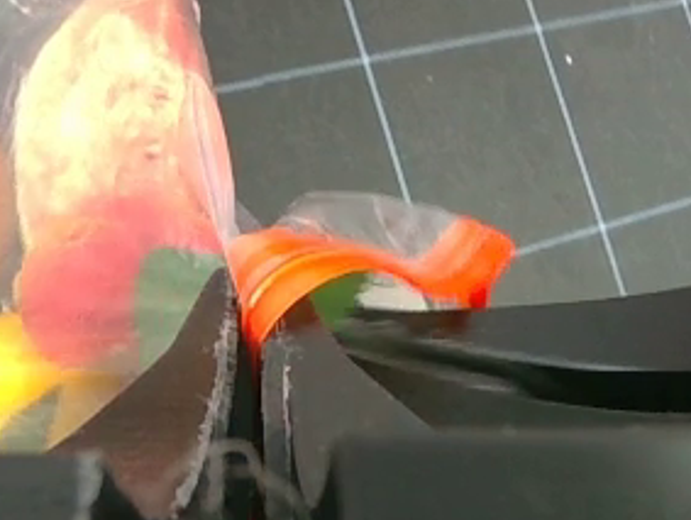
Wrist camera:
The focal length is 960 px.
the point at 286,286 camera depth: 0.13 m.
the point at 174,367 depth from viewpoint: 0.11 m.
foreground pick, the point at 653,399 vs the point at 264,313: The point at 264,313.
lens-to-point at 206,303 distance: 0.13 m.
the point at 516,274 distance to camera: 0.47 m.
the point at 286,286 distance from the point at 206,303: 0.01 m.
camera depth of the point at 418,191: 0.46 m.
